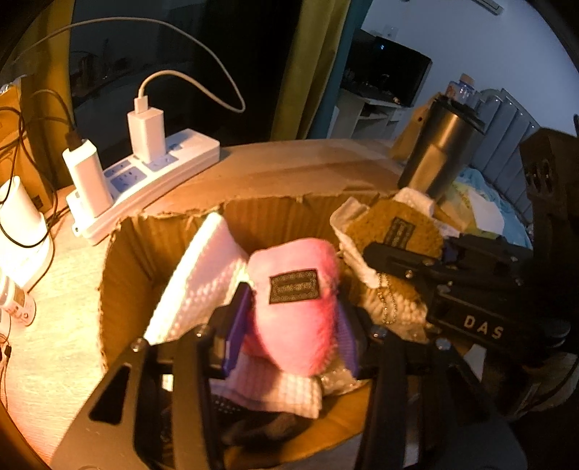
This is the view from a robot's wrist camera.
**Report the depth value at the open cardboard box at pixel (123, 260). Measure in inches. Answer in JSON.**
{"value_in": 3.8}

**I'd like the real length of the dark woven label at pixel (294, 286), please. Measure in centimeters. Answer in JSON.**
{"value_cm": 2.3}

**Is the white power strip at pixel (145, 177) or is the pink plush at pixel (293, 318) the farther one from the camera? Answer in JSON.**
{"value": "white power strip"}

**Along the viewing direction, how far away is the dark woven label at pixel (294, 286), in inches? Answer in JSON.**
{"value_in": 4.0}

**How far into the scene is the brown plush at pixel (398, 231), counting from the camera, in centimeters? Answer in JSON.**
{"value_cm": 13.6}

